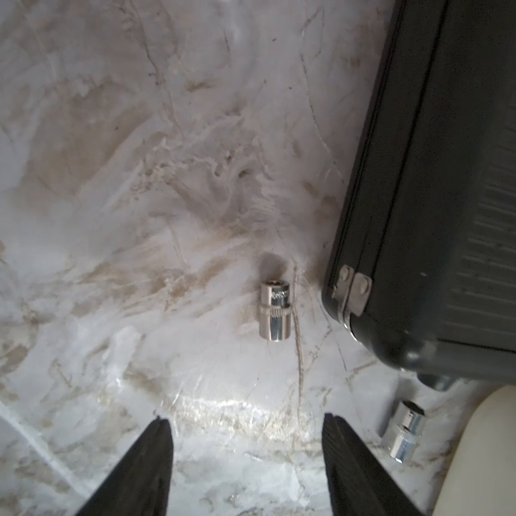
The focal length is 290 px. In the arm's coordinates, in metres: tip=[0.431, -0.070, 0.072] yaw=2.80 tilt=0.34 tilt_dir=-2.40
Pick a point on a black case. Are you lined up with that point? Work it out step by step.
Black case: at (501, 233)
Spot straight below the gripper: (230, 351)
Offset right in the image ≈ 0.078 m
Offset up in the image ≈ 0.059 m
Image right, in the arm's axes = (cos(yaw), sin(yaw)) = (cos(2.80), sin(2.80)) = (-0.942, 0.335)
Image up, in the arm's axes = (-sin(yaw), cos(yaw)) = (-0.335, -0.942)
Move = offset right × image right + offset up × image up = 0.078 × (-0.942, 0.335) + 0.059 × (-0.335, -0.942) = (-0.093, -0.029) m
Target = tip + move = (0.431, -0.070) + (-0.093, -0.029) = (0.338, -0.099) m
Distance to move = √((-0.093)² + (-0.029)²) = 0.097 m
Lined up (within 0.02 m)? 0.097 ≥ 0.02, so no
